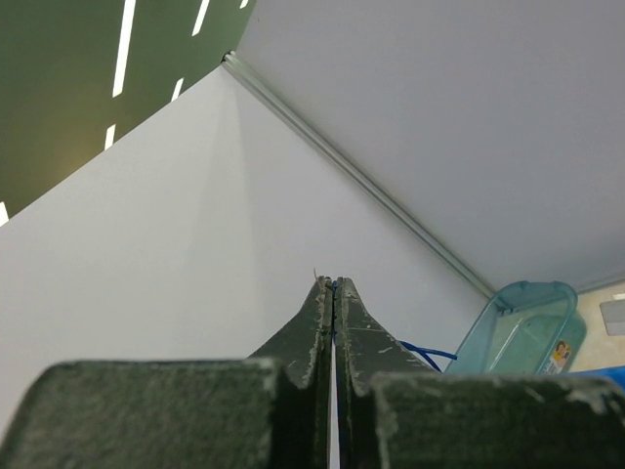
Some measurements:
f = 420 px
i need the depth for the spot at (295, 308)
Estimated at 11.1 cm.
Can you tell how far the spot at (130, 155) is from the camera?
Looks like 82.9 cm.
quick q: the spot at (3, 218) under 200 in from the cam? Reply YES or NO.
YES
